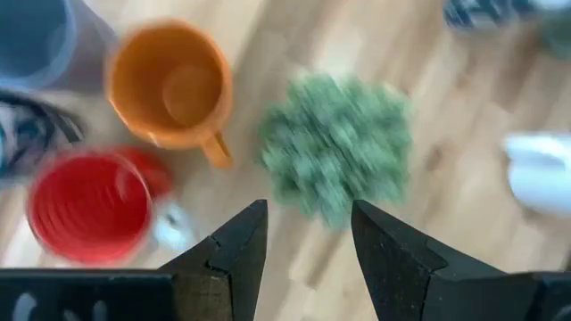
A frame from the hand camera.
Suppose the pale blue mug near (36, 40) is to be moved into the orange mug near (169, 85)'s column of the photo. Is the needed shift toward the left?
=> no
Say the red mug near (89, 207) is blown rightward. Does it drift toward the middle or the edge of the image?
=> the middle
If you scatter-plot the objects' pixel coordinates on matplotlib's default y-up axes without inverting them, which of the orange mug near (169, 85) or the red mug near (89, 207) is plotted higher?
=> the red mug
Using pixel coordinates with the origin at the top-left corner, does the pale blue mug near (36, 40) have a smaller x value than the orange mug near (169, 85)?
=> yes
